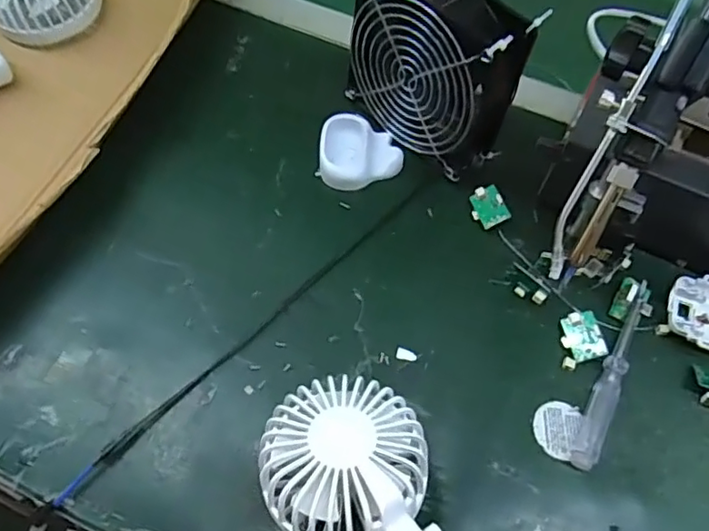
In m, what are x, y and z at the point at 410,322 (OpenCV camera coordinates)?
(0.036, 0.037, 0.387)

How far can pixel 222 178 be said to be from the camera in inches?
17.17

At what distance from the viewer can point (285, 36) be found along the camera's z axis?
515mm

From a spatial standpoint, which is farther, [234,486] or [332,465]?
[234,486]

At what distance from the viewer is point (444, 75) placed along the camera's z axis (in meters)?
0.390

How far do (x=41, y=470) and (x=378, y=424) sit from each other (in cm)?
19.2

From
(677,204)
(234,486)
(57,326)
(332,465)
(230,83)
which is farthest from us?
(230,83)

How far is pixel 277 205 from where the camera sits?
42.8cm

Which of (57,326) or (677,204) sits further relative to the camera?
(677,204)

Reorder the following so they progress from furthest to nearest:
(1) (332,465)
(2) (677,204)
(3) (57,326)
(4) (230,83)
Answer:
(4) (230,83) > (2) (677,204) > (3) (57,326) > (1) (332,465)

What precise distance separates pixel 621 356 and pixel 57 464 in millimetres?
340

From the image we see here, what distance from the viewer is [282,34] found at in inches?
20.33

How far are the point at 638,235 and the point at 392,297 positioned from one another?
0.189 metres

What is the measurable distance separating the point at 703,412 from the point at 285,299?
10.51 inches

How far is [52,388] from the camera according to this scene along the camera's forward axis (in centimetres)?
34.9

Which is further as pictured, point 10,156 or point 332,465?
point 10,156

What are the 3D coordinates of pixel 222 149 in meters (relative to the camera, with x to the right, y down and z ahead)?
(-0.101, -0.089, 0.451)

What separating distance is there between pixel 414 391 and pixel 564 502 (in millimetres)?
103

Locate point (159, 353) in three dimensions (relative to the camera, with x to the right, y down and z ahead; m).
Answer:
(-0.120, 0.054, 0.364)

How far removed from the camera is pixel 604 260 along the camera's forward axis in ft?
1.344

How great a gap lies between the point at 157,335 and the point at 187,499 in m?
0.102

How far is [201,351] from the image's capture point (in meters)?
0.365

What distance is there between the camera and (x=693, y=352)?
1.266 ft
